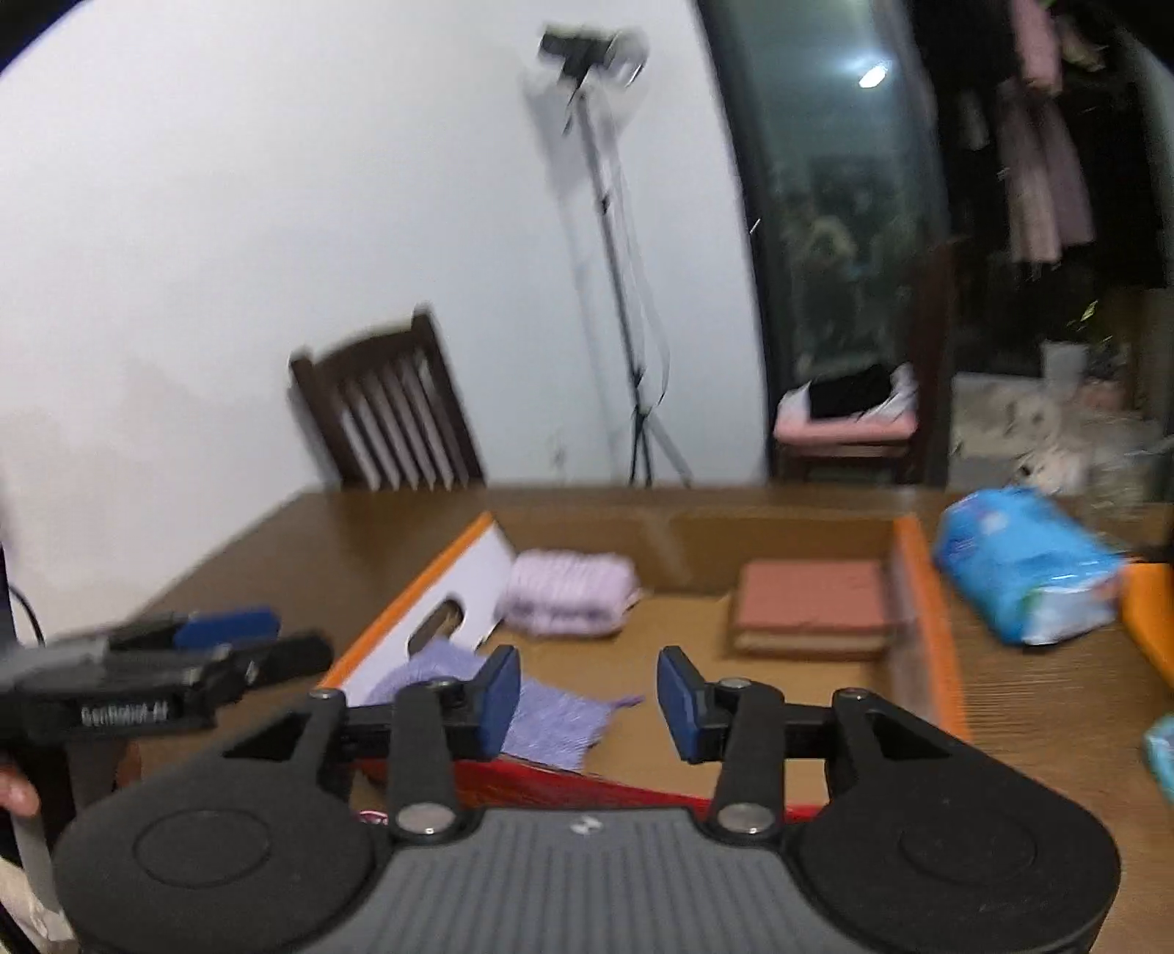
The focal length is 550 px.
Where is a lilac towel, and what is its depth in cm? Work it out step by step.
Position in the image: (556, 594)
Opposite edges: (504, 591), (637, 596)
Size in the image = √((637 − 504)² + (596 − 591)²) = 133 px
Real size ≈ 10.0 cm
Depth = focal length × real size / size in the image = 550 × 10.0 / 133 = 41.4 cm
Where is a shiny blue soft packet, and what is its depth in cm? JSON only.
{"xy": [1041, 581], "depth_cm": 26.5}
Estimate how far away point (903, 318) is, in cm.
155.2
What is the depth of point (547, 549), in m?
0.444
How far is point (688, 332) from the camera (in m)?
1.689
